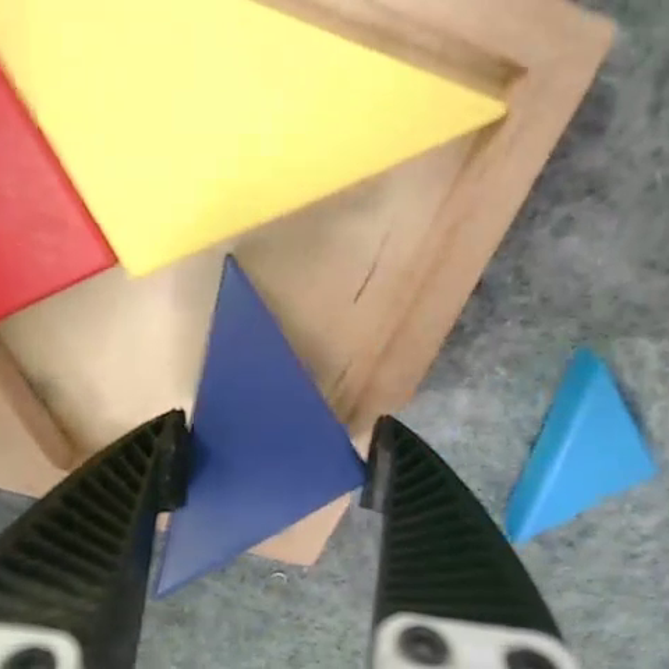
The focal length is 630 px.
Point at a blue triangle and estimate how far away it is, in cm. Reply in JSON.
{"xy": [276, 459], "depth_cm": 11.6}
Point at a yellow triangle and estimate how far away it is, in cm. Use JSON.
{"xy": [197, 119], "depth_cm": 10.2}
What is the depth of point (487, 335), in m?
0.130
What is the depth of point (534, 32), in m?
0.096
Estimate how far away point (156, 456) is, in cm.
10.9
